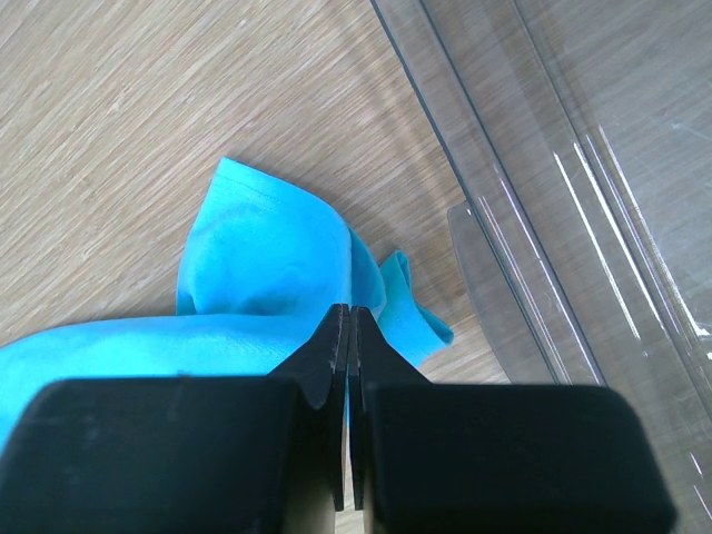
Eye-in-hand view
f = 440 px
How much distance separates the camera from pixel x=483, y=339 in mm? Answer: 237 millimeters.
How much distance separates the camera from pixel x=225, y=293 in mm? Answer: 261 millimeters.
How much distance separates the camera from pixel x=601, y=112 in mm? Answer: 205 millimeters.
